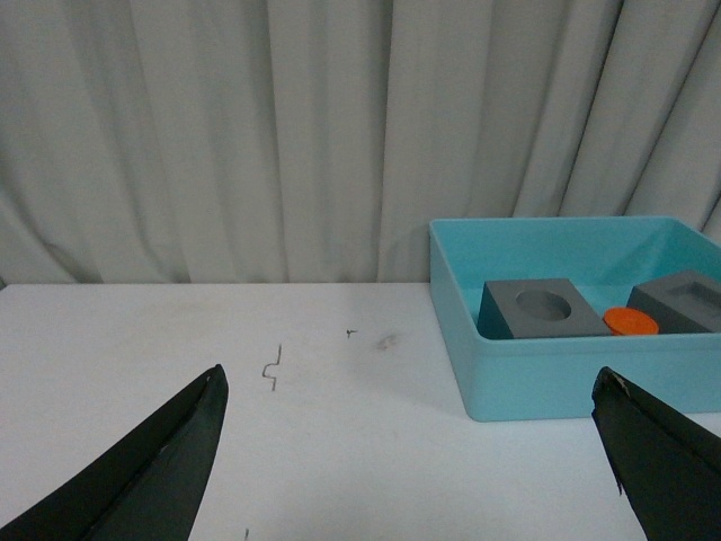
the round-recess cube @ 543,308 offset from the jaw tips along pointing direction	287 mm
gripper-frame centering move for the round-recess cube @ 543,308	171 mm right / 176 mm down
